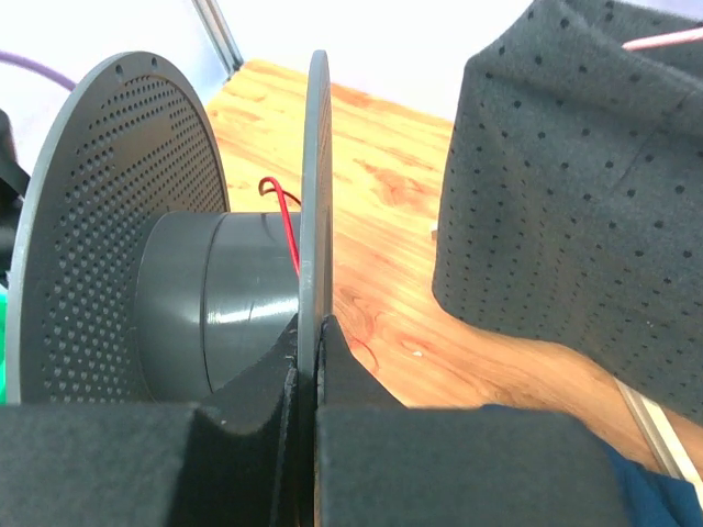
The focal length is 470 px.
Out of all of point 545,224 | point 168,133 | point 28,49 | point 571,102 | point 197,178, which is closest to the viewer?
point 168,133

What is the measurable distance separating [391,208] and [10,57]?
0.577 metres

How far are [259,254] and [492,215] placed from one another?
0.845 feet

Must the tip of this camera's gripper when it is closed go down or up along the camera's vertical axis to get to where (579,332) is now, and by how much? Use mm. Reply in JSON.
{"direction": "down", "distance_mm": 46}

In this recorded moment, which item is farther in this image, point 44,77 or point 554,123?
point 44,77

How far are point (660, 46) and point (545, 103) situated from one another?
2.53 inches

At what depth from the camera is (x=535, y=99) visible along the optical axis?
0.266 meters

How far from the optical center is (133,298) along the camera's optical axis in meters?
0.152

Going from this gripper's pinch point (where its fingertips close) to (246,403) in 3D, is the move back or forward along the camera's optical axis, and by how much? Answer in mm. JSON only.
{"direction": "back", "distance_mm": 72}

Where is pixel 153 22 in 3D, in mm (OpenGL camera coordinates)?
(-338, 411, -784)

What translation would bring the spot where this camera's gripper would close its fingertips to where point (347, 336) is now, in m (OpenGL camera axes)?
(0.006, -0.074, -0.454)

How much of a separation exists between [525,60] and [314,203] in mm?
178

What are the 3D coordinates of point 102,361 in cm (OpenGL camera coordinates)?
(-7.0, -2.8, -13.0)

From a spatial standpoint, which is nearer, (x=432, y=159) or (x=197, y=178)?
(x=197, y=178)

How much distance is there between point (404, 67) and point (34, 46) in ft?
1.770

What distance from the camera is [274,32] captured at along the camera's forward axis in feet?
2.688

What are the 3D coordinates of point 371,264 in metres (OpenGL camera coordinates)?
(0.027, -0.001, -0.646)

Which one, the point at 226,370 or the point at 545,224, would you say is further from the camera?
the point at 545,224

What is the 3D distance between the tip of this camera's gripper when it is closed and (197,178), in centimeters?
9.7

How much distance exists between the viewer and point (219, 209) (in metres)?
0.233

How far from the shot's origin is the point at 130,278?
0.494ft

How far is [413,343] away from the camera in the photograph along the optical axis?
58.3 centimetres

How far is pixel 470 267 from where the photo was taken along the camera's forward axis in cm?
44.3

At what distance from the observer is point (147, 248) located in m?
0.163

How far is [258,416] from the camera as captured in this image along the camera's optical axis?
7.0 cm

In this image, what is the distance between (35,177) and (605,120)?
0.262 meters

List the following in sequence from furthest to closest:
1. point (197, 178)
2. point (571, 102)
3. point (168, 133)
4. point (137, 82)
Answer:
point (571, 102), point (197, 178), point (168, 133), point (137, 82)
